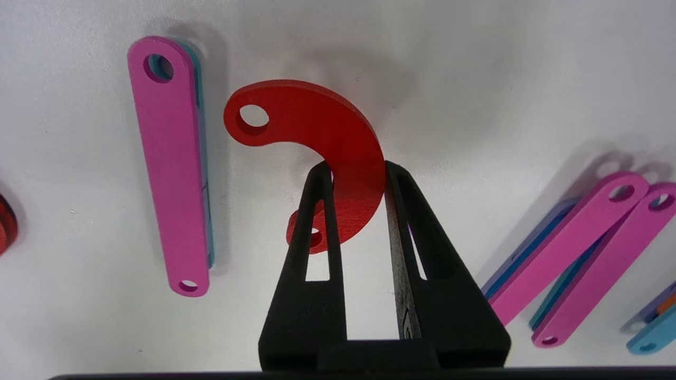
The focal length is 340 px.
Q1. To bring the red C-shaped curve to the pink strip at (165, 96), should the robot move it toward the left or the right side of the image?
A1. left

Q2. Does the pink strip have a width smaller than 2 inches?
A2. yes

